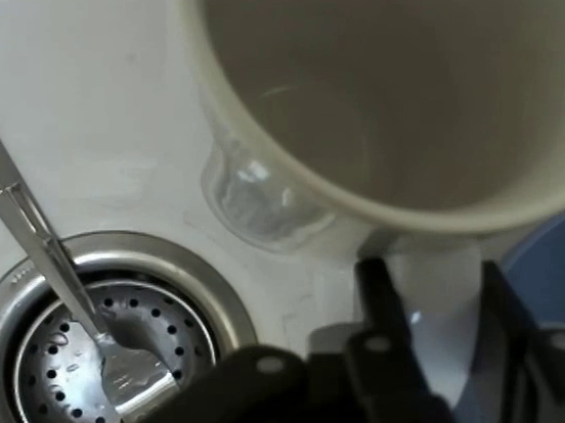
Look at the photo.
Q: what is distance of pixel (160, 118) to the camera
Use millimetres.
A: About 291 mm from the camera.
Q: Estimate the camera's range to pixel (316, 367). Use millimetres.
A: I'd say 128 mm.
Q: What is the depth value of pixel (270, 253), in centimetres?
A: It's 29.2 cm away.
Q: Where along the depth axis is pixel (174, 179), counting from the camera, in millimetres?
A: Estimated at 292 mm.
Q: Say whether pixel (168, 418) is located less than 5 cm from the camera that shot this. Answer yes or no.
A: No
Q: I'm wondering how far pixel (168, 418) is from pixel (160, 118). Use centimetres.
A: Roughly 19.8 cm.
